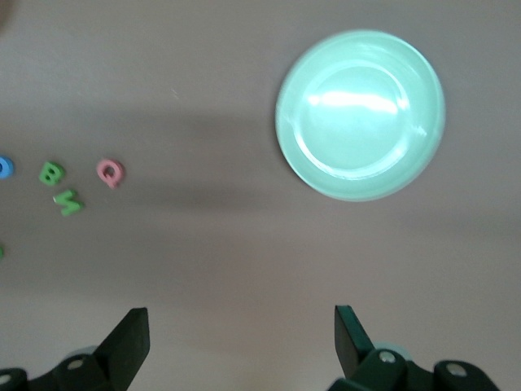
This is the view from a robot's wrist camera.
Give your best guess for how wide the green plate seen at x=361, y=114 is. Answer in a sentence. To fit around the green plate seen at x=361, y=114, the fingers should spread 0.197 meters.
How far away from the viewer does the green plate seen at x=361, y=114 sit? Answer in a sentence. The green plate seen at x=361, y=114 sits 0.394 meters from the camera.
